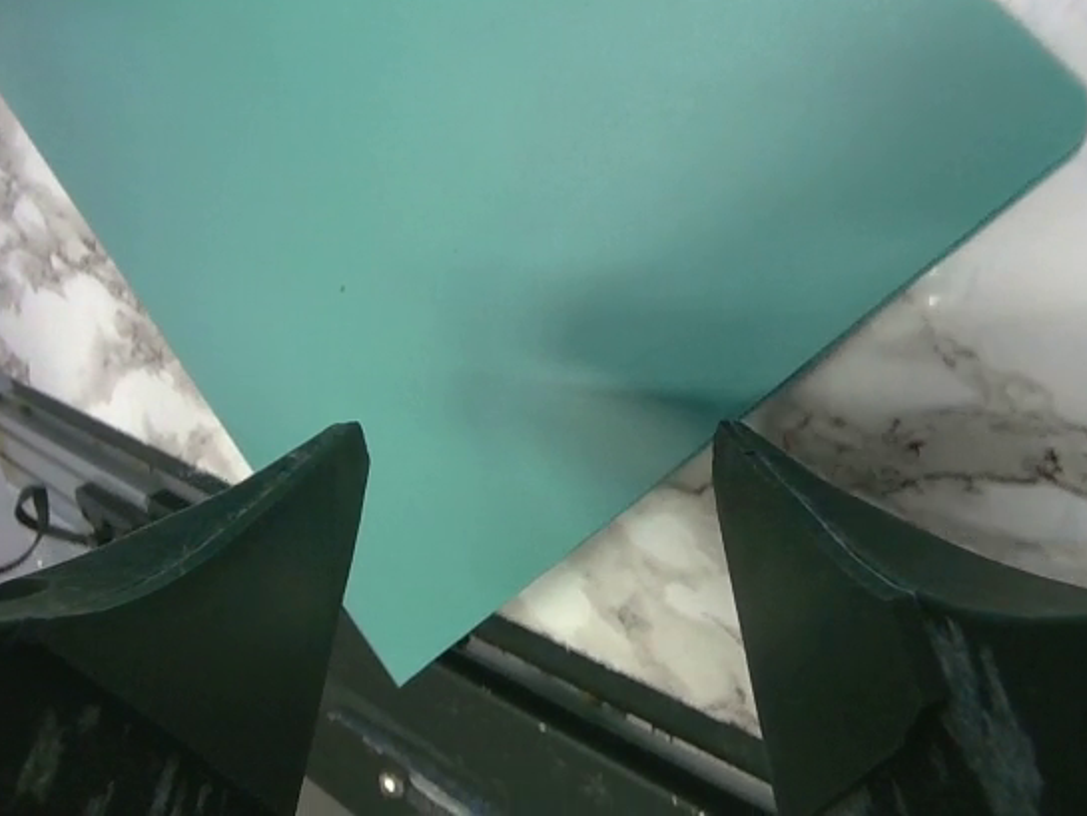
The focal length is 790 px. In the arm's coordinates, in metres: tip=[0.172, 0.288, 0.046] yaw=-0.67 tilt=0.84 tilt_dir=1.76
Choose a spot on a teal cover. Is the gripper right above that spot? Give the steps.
Teal cover: at (503, 162)
Going straight down, the gripper lands at: (626, 395)
Error right in the picture: about -0.032 m
Error up in the picture: about 0.046 m
Picture right, in the arm's axes = (cos(yaw), sin(yaw)) = (cos(-0.67), sin(-0.67)) = (0.784, -0.621)
Picture up, in the arm's axes = (-sin(yaw), cos(yaw)) = (0.621, 0.784)
Move = error right * picture right + error up * picture up = -0.032 * (0.784, -0.621) + 0.046 * (0.621, 0.784) = (0.003, 0.056) m
Goal = tip + move = (0.172, 0.288) + (0.003, 0.056) = (0.175, 0.344) m
Length of the move = sqrt(0.003^2 + 0.056^2) = 0.056 m
Lined up (within 0.02 m)? 0.056 >= 0.02, so no
